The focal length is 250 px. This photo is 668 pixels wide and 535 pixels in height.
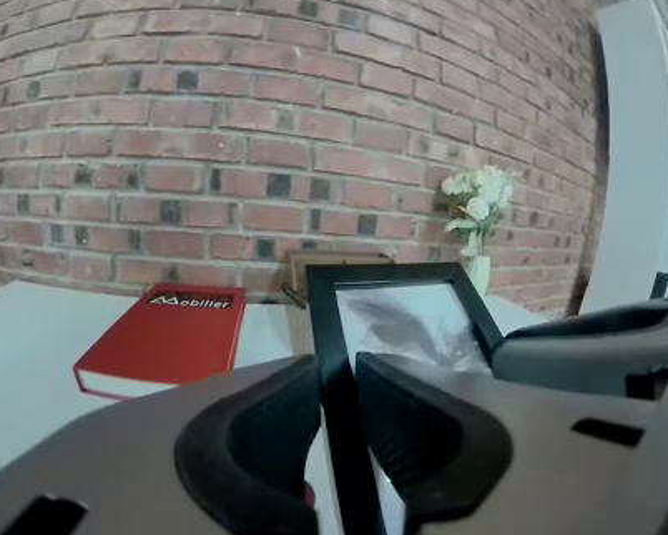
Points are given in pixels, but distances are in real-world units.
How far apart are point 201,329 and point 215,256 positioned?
165 millimetres

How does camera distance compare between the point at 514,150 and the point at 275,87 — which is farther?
the point at 514,150

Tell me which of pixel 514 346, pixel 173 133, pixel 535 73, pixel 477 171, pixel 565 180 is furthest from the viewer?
pixel 565 180

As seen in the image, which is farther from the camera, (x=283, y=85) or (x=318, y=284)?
(x=283, y=85)

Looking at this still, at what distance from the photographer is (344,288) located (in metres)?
0.135

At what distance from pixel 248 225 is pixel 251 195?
0.176ft

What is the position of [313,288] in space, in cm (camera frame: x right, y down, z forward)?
(-1.1, 1.1, 13.1)

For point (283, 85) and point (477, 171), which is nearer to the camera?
point (283, 85)

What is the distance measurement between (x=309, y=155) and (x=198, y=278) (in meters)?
0.304

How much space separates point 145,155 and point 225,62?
213mm

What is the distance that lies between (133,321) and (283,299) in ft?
0.860

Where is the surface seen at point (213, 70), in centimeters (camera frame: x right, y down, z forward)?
(-20.9, -33.1, 32.7)

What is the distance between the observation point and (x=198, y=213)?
1.310 feet

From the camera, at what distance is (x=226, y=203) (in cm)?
40.7

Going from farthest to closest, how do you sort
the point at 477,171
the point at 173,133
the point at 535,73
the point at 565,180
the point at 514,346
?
the point at 565,180 → the point at 535,73 → the point at 477,171 → the point at 173,133 → the point at 514,346

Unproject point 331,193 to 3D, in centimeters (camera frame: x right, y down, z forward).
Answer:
(-0.5, -13.6, 44.8)

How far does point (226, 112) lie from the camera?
0.358 metres

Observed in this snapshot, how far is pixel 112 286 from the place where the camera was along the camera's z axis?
393 millimetres

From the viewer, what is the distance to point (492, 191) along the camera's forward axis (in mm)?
394

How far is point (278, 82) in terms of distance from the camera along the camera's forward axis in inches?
14.19

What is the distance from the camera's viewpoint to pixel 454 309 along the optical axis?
0.140 m

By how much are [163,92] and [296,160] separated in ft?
0.879

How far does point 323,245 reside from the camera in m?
0.474
